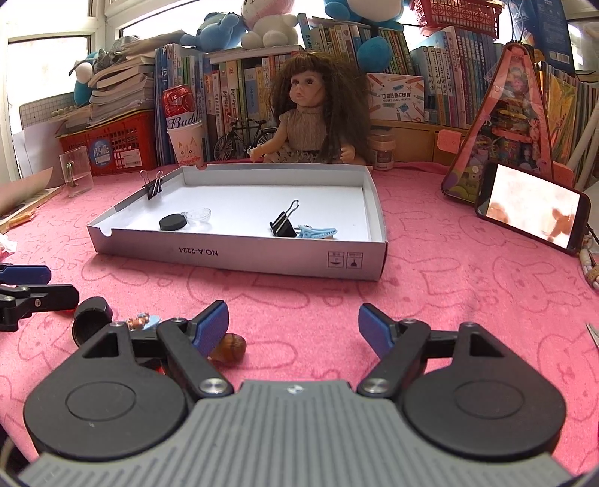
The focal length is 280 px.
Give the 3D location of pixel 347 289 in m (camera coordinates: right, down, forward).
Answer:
(0.039, 0.039, 0.209)

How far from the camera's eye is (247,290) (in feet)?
0.69

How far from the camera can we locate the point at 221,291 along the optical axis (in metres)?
0.21

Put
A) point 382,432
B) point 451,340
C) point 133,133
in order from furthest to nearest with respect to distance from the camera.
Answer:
point 133,133, point 451,340, point 382,432

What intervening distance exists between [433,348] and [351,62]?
23.59 inches

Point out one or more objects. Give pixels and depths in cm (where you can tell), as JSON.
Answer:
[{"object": "blue clip", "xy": [318, 232]}, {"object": "black binder clip", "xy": [283, 225], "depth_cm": 27.4}]

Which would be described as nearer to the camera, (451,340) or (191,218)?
(451,340)

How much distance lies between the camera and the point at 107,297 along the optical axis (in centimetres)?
19.8

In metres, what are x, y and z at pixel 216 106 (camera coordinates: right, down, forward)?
(-0.180, -0.299, 0.567)

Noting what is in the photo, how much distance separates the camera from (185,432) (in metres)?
0.04

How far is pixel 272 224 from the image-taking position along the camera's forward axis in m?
0.28

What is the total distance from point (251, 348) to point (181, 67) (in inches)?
24.52

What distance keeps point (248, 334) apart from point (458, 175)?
0.35 meters

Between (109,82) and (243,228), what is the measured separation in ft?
1.92

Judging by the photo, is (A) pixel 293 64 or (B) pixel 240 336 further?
(A) pixel 293 64

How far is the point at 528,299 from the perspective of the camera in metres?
0.17

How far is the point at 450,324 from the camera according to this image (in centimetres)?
16.7

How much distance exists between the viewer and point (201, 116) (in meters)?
0.58
